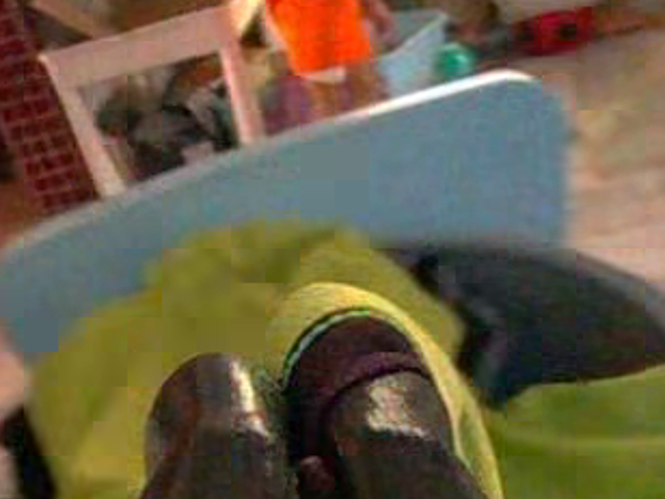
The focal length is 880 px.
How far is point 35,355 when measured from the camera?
1.723 ft

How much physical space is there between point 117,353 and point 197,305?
0.142ft

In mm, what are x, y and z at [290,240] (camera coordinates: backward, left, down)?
(-459, 23, -4)

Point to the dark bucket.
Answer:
(577, 322)

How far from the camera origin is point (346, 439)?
76 mm

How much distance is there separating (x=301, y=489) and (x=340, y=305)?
29 millimetres

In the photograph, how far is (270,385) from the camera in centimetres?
8.6

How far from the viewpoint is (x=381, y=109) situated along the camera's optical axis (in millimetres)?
544

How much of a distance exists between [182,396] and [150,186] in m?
0.463

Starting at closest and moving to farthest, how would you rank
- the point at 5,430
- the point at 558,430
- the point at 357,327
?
the point at 357,327, the point at 558,430, the point at 5,430

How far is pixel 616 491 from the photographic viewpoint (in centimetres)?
28.7

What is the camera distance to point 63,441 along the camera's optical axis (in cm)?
35.4

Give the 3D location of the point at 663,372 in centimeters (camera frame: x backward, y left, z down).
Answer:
(-32.3, -11.7, 4.5)

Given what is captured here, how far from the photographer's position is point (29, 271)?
0.519m

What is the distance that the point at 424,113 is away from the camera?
1.758ft

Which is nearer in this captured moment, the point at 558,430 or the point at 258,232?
the point at 558,430

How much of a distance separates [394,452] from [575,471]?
242mm

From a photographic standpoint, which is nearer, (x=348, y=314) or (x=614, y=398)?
(x=348, y=314)
